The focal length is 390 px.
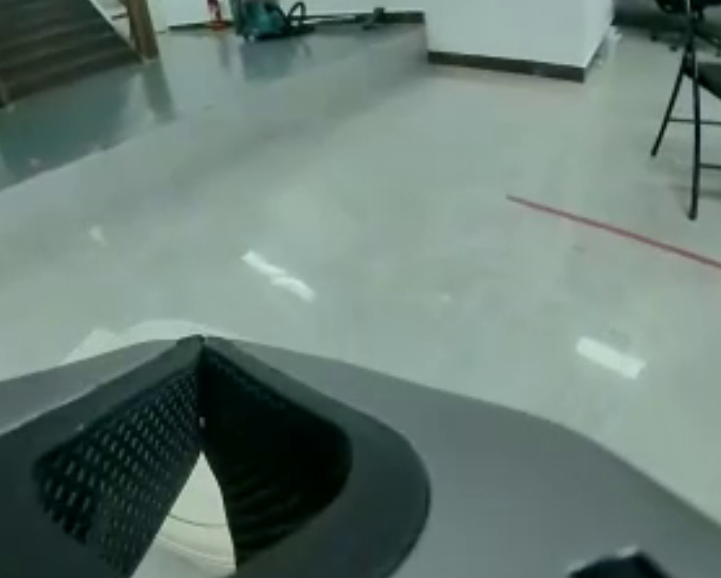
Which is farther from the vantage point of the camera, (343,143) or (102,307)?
(343,143)

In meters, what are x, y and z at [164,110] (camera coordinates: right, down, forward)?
(-0.795, -0.731, 1.375)

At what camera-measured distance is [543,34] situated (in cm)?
206.9

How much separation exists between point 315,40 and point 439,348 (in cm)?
226.8

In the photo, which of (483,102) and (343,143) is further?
(483,102)

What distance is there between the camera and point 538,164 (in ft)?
4.840

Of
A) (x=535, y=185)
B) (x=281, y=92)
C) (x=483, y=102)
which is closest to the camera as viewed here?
(x=535, y=185)

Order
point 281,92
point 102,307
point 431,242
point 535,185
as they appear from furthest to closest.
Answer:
point 281,92, point 535,185, point 431,242, point 102,307

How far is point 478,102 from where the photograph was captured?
6.457 feet

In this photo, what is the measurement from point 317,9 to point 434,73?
4.050ft

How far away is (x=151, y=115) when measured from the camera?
4.390ft

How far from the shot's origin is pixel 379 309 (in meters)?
1.005

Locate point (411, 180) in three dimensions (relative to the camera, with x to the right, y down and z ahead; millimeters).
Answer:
(193, -379, 1436)

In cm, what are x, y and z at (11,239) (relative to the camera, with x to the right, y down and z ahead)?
(-114.5, -8.5, 97.8)

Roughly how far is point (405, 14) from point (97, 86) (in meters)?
2.222

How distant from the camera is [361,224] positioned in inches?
49.17

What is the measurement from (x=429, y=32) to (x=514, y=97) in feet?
2.943

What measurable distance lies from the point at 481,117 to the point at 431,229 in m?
0.921

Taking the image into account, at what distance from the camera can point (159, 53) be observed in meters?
2.535

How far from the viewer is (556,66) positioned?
7.052 ft

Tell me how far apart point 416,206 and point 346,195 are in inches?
9.53

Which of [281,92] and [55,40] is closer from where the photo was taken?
[281,92]

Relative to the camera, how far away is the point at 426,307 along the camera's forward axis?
3.321 feet
